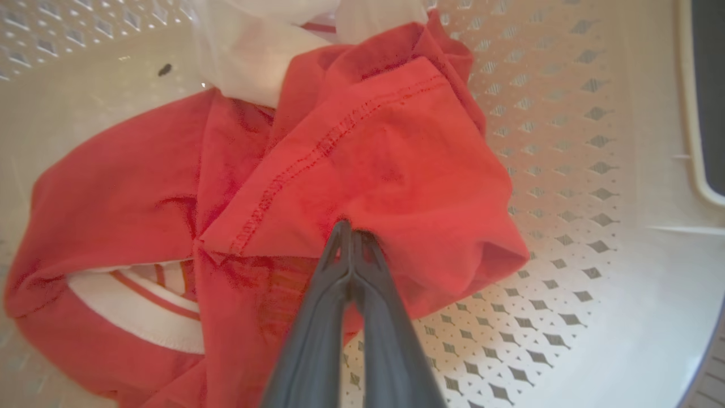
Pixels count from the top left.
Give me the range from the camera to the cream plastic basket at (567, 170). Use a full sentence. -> The distance from the camera to the cream plastic basket at (567, 170) is 5.1 in.
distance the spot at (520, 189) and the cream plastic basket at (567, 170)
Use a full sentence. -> Measured in 3D, the distance from the spot at (520, 189) to the cream plastic basket at (567, 170) is 1.0 in.
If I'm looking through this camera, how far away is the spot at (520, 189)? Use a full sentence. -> The z-distance from the camera to the spot at (520, 189) is 6.0 in.
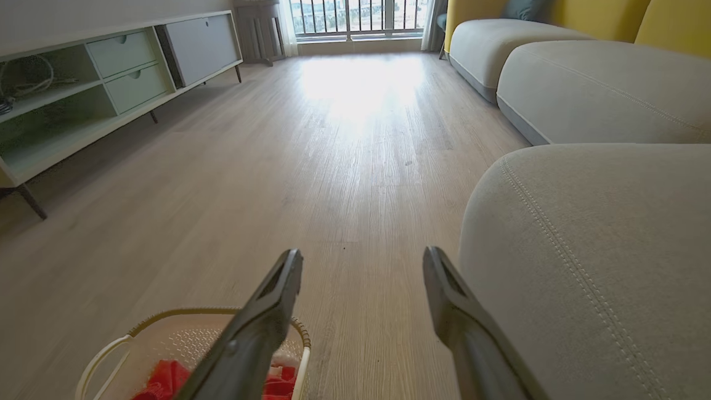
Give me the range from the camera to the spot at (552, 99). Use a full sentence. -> The distance from the camera to the spot at (552, 99) is 40.8 in.
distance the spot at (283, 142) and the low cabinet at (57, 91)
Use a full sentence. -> Measured in 3D, the distance from the spot at (283, 142) to the low cabinet at (57, 91) is 34.1 in.
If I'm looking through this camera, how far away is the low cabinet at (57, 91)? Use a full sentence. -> The z-distance from the camera to the low cabinet at (57, 91) is 44.5 in.
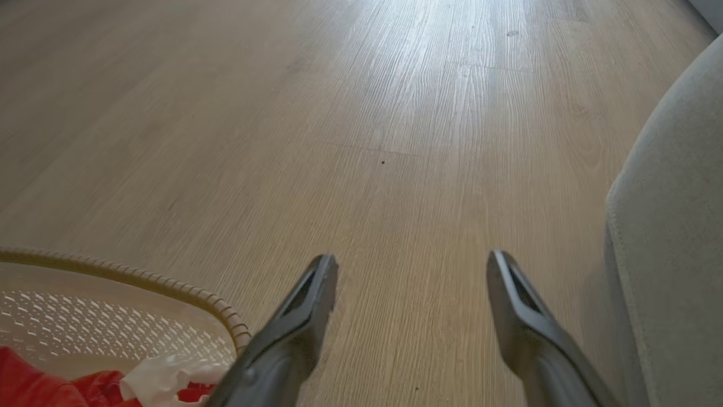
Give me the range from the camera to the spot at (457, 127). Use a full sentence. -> The distance from the camera to the spot at (457, 127) is 24.6 in.
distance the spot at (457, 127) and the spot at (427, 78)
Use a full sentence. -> Measured in 3D, the distance from the spot at (457, 127) to the spot at (427, 78) is 6.4 in.
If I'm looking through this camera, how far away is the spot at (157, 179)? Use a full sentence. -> The z-distance from the camera to the spot at (157, 179) is 22.9 in.
